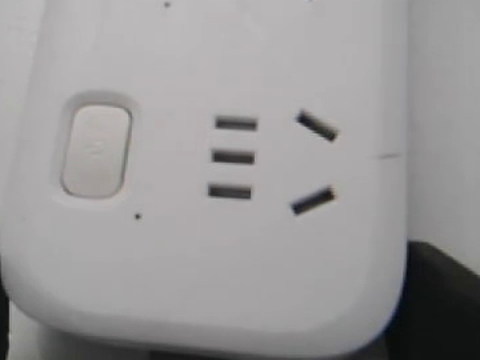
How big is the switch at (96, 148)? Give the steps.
Actual span ≈ 1.7 cm
Edges: (88, 198), (104, 106)
Apparent span = √((104 - 88)² + (198 - 106)²) = 93 px
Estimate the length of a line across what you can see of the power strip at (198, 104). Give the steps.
Actual span ≈ 6.9 cm
Edges: (27, 103), (404, 106)
Apparent span = √((404 - 27)² + (106 - 103)²) = 377 px
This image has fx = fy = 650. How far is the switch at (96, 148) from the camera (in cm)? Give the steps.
Distance = focal length × actual span / apparent span = 650 × 1.7 / 93 = 11.9 cm
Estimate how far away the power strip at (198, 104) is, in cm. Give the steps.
Distance = focal length × actual span / apparent span = 650 × 6.9 / 377 = 11.9 cm
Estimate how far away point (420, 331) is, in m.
0.109
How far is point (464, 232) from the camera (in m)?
0.137
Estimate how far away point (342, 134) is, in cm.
11.4
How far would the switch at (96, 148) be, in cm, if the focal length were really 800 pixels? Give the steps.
Distance = focal length × actual span / apparent span = 800 × 1.7 / 93 = 14.6 cm
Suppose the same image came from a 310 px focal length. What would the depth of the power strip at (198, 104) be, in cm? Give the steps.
Distance = focal length × actual span / apparent span = 310 × 6.9 / 377 = 5.7 cm
